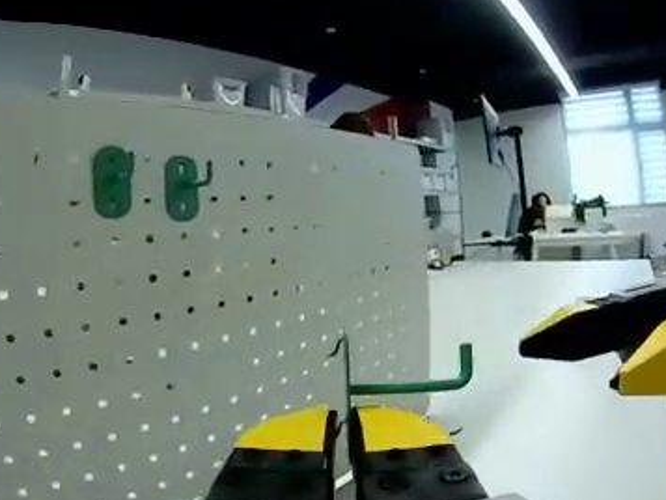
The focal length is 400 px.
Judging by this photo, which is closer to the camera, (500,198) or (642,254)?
(642,254)

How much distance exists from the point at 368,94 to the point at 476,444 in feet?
15.01

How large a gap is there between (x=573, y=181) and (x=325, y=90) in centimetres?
372.1

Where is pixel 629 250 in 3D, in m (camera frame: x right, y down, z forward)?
(3.477, 0.079, 3.683)

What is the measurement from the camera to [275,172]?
0.31 meters

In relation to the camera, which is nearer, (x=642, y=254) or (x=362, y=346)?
(x=362, y=346)

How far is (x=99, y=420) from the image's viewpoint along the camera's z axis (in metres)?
0.21

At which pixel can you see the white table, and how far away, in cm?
(571, 418), 42.6 cm

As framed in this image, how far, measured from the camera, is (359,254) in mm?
394

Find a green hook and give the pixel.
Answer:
[416, 387]

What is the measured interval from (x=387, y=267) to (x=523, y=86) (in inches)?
209.35

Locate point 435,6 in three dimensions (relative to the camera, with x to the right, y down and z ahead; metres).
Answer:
(0.874, -2.044, 2.801)

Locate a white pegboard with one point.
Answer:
(51, 344)

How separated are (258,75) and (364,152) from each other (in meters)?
3.32

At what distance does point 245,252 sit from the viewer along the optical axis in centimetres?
29.4

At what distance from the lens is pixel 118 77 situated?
237.1 centimetres

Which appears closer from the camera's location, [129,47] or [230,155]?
[230,155]

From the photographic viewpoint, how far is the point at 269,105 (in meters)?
2.87

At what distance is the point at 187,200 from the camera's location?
25.7cm

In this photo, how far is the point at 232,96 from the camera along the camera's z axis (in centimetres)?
258.3
